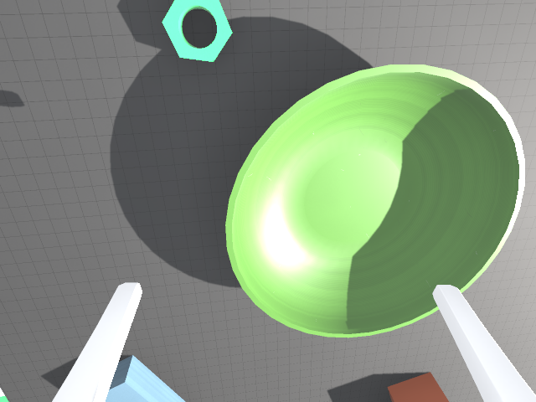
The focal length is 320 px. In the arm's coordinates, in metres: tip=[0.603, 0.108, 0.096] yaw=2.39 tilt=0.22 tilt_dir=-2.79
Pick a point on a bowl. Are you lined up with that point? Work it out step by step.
Bowl: pixel (374, 200)
Where the gripper would land: (262, 185)
Offset right in the picture ≈ 0.070 m
Offset up in the picture ≈ -0.017 m
Picture right, in the arm's axes = (cos(yaw), sin(yaw)) = (cos(2.39), sin(2.39)) = (-0.731, 0.683)
Picture up, in the arm's axes = (-sin(yaw), cos(yaw)) = (-0.683, -0.731)
Move = offset right × picture right + offset up × picture up = 0.070 × (-0.731, 0.683) + (-0.017) × (-0.683, -0.731) = (-0.040, 0.060) m
New position = tip + move = (0.603, 0.108) + (-0.040, 0.060) = (0.563, 0.168) m
Distance to move = √((-0.040)² + 0.060²) = 0.072 m
Lined up (within 0.02 m)? 0.072 ≥ 0.02, so no
